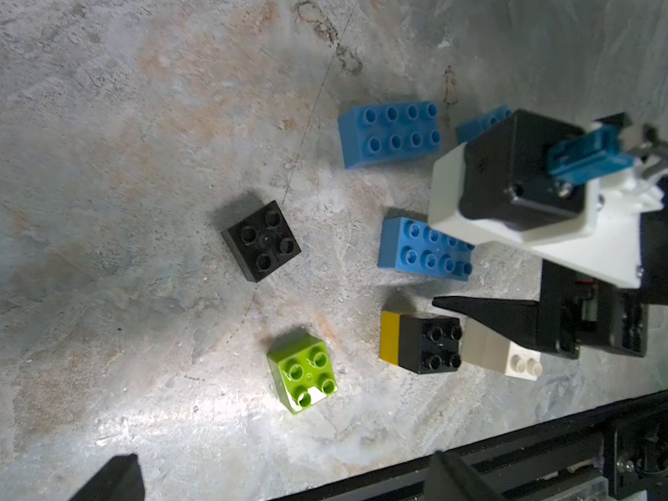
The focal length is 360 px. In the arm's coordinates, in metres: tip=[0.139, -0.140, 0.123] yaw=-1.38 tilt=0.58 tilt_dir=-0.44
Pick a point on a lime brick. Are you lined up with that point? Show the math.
Lime brick: pixel (301, 361)
Spot straight below the gripper: (209, 361)
Gap right in the image ≈ 0.050 m
Gap up in the image ≈ 0.000 m
Image right, in the arm's axes = (cos(yaw), sin(yaw)) = (cos(-1.38), sin(-1.38)) = (0.190, -0.982)
Image up, in the arm's axes = (-sin(yaw), cos(yaw)) = (0.982, 0.190)
Move = gap right × image right + gap up × image up = 0.050 × (0.190, -0.982) + 0.000 × (0.982, 0.190) = (0.010, -0.049) m
Goal = tip + move = (0.139, -0.140) + (0.010, -0.049) = (0.149, -0.189) m
Length of the move = √(0.010² + (-0.049)²) = 0.050 m
Lined up (within 0.02 m)? 0.050 ≥ 0.02, so no
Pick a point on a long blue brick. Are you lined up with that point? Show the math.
Long blue brick: pixel (392, 132)
Spot straight below the gripper: (209, 361)
Gap right in the image ≈ 0.114 m
Gap up in the image ≈ 0.130 m
Image right, in the arm's axes = (cos(yaw), sin(yaw)) = (cos(-1.38), sin(-1.38)) = (0.190, -0.982)
Image up, in the arm's axes = (-sin(yaw), cos(yaw)) = (0.982, 0.190)
Move = gap right × image right + gap up × image up = 0.114 × (0.190, -0.982) + 0.130 × (0.982, 0.190) = (0.149, -0.087) m
Goal = tip + move = (0.139, -0.140) + (0.149, -0.087) = (0.288, -0.227) m
Length of the move = √(0.149² + (-0.087)²) = 0.173 m
Lined up (within 0.02 m)? 0.173 ≥ 0.02, so no
